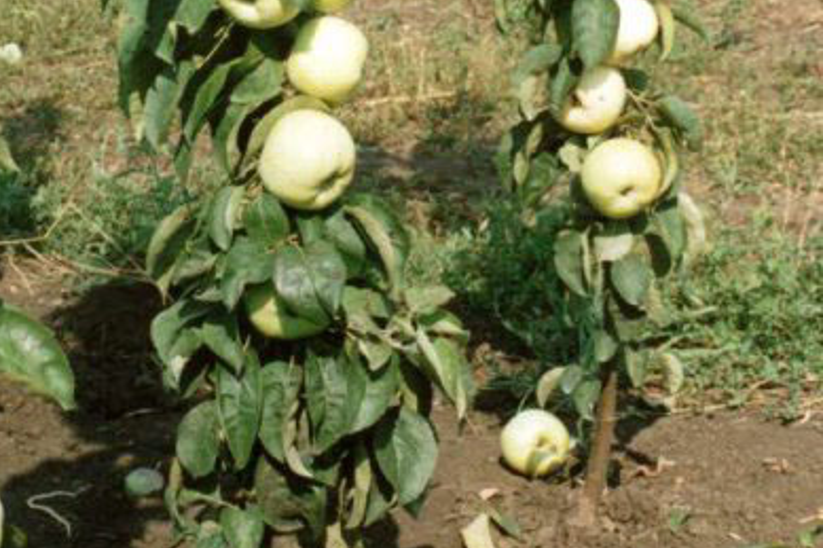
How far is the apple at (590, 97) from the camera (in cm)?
321.7
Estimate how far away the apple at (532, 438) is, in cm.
356.1
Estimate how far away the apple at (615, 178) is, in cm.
317.0
